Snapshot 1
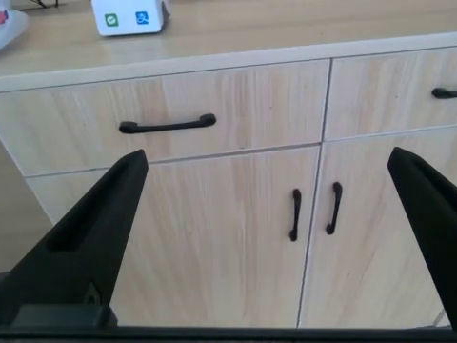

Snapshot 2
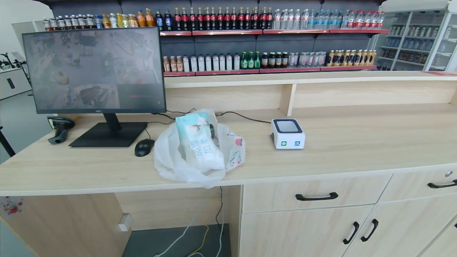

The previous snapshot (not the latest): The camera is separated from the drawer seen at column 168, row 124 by 41.2 cm.
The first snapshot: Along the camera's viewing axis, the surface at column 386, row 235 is 64.6 cm out.
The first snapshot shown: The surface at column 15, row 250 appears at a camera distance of 121.0 cm.
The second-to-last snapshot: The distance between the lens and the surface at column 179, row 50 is 39.7 cm.
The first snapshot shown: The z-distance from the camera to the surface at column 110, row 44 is 43.9 cm.
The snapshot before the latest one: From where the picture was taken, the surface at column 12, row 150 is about 43.2 cm away.
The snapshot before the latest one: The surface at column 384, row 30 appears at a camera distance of 40.5 cm.
